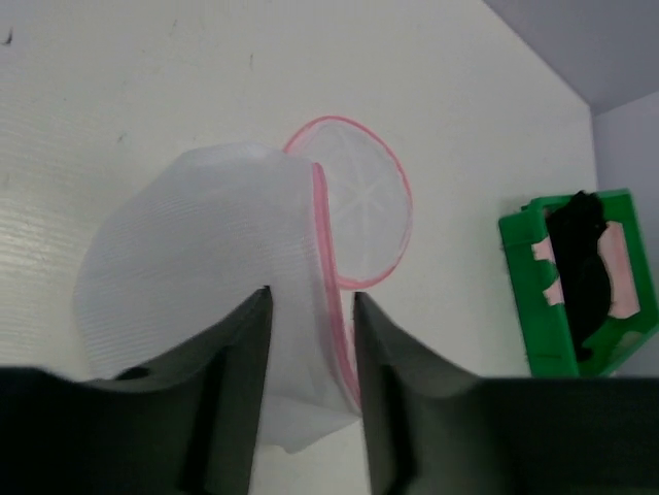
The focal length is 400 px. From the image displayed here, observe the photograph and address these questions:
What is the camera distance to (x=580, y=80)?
0.767m

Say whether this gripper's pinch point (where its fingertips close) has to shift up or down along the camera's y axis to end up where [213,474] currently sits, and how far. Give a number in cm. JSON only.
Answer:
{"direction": "down", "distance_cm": 2.6}

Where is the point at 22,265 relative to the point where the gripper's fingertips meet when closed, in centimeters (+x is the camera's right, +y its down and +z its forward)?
(-16.8, -0.9, 7.7)

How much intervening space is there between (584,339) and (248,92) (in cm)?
54.5

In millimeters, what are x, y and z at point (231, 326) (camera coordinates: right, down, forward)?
(-26, 20, 106)

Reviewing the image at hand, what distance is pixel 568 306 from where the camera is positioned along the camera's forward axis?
0.531 metres

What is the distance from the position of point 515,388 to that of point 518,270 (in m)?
0.539

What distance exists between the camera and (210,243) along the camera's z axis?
25.5 cm

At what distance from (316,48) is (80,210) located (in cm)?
26.3

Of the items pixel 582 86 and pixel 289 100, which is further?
pixel 582 86

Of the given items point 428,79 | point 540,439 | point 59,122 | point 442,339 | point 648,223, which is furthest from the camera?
point 648,223

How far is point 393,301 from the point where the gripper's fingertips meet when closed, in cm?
26.1

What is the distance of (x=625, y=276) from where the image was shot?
0.700 metres

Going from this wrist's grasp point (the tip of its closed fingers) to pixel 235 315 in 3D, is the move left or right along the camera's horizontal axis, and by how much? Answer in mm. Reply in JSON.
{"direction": "left", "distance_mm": 21}

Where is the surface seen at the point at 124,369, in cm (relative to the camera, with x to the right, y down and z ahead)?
(-12.5, 7.3, 24.6)

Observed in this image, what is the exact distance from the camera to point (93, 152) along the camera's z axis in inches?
10.14

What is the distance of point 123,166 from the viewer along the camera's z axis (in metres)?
0.267

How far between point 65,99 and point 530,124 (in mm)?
643

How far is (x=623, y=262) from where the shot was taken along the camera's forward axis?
2.308 feet

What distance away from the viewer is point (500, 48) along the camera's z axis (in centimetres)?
62.6

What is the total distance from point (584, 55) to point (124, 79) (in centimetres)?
76.8

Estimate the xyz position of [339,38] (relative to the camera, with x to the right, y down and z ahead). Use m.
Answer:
(0.012, -0.217, 0.410)

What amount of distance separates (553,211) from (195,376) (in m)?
0.594

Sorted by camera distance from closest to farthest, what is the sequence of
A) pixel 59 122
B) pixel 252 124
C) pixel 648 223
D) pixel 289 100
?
1. pixel 59 122
2. pixel 252 124
3. pixel 289 100
4. pixel 648 223

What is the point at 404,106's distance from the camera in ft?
1.496

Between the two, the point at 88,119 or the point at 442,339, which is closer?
the point at 88,119
